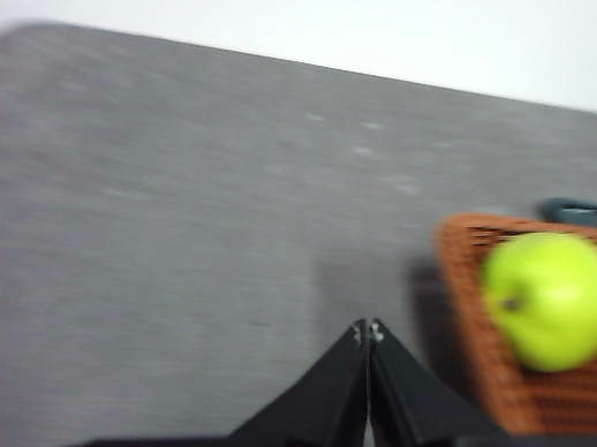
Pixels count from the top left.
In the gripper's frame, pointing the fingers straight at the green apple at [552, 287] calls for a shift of 8.8 cm to the right and 4.1 cm down.
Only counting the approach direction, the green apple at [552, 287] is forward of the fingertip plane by 11.0 cm.
